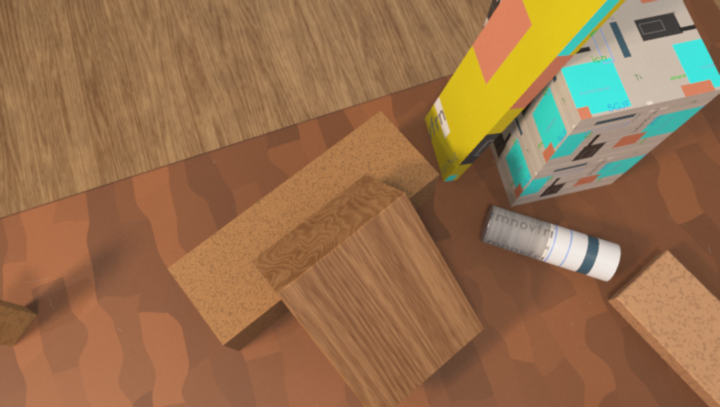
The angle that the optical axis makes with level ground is 72°.
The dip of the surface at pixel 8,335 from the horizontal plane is 90°.
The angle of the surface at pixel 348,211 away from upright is 40°.
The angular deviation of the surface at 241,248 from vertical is 90°.
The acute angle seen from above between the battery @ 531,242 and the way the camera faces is 72°.
